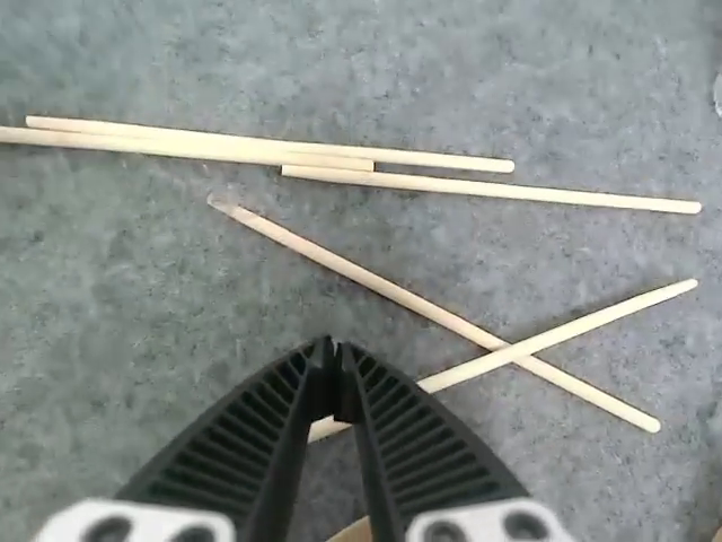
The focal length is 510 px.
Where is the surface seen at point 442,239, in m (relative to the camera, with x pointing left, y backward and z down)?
(-0.030, -0.214, -0.013)

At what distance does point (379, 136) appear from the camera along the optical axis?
0.226m

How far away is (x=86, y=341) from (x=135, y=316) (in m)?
0.017

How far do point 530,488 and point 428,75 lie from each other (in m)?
0.184

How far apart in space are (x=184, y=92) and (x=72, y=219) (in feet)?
0.230

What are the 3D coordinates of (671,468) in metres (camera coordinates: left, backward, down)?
(-0.116, -0.198, 0.076)

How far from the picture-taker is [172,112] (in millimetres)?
211

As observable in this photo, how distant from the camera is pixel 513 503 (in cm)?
7.9

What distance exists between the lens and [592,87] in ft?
0.858

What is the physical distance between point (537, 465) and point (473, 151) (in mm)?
135

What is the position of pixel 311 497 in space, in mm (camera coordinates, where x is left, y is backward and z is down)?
(20, -170, 75)

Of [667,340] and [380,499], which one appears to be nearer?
[380,499]

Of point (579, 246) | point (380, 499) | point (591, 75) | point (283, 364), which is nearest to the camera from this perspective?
point (380, 499)

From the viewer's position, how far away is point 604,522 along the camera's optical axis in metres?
0.186

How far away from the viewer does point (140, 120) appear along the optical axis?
20.7 cm

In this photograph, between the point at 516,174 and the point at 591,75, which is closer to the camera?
the point at 516,174

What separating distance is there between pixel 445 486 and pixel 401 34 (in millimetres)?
223

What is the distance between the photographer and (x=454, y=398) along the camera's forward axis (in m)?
0.191

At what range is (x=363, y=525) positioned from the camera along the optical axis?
169 millimetres

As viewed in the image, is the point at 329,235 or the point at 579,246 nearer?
the point at 329,235

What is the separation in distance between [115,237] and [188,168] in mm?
39

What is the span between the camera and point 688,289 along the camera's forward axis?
22.1 centimetres

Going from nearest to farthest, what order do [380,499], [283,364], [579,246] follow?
[380,499]
[283,364]
[579,246]
